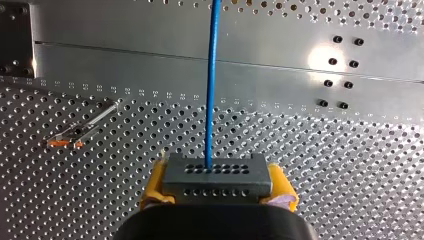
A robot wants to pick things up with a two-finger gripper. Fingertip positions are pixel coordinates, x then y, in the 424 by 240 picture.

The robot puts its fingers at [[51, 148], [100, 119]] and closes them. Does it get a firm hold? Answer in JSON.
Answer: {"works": true}

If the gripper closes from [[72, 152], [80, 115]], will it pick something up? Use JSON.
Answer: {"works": true}

